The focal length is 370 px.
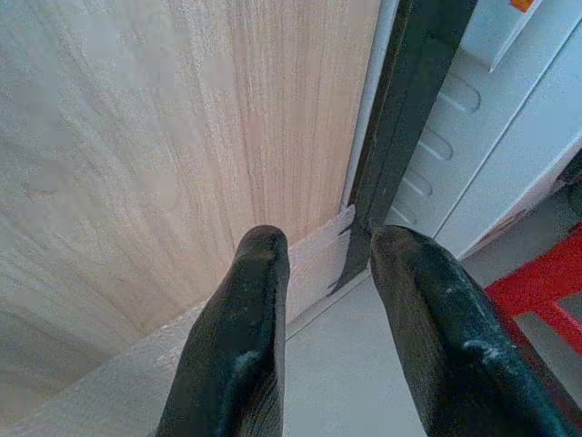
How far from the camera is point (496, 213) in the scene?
1.421ft

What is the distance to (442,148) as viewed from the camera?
0.442m

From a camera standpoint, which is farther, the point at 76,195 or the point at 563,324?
the point at 563,324

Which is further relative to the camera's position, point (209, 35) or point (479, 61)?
point (479, 61)

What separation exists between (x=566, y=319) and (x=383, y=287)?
596 mm

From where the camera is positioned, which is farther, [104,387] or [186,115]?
[104,387]

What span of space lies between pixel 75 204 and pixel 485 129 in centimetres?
39.1

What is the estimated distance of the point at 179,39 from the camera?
0.595 feet

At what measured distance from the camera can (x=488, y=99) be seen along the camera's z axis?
368 millimetres

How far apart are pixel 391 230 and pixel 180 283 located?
0.292 meters

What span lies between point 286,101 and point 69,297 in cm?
21.6

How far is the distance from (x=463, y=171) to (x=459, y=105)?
0.276 ft

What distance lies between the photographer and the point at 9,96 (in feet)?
0.501

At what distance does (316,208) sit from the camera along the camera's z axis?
42.0cm

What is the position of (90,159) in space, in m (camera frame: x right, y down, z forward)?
(-0.110, -0.030, 0.197)

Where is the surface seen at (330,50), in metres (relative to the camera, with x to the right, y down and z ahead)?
(0.029, -0.117, 0.256)

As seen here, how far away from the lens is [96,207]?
0.730 ft

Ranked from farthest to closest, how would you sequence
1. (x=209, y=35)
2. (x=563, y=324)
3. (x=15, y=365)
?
1. (x=563, y=324)
2. (x=15, y=365)
3. (x=209, y=35)

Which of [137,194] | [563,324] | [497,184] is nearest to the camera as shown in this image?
[137,194]

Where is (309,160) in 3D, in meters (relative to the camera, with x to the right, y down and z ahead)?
(0.018, -0.051, 0.340)

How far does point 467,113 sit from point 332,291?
1.354 feet

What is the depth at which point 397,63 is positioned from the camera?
0.303 metres

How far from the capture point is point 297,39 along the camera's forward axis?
0.229 metres
